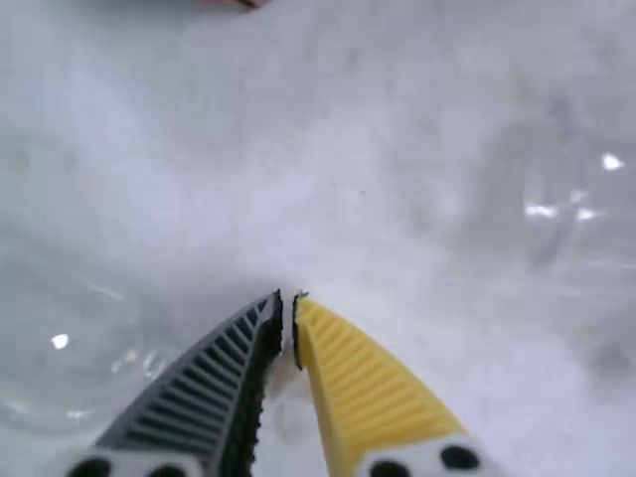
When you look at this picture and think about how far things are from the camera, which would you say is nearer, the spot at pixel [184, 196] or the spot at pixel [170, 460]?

the spot at pixel [170, 460]

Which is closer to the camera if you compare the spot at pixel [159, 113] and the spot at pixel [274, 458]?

the spot at pixel [159, 113]

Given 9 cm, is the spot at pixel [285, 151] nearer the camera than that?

no

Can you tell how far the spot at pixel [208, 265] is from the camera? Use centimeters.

around 16 cm

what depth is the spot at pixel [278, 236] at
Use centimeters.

around 15 cm

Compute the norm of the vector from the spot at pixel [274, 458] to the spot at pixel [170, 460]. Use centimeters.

around 10 cm

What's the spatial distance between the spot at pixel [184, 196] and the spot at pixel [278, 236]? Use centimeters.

around 3 cm

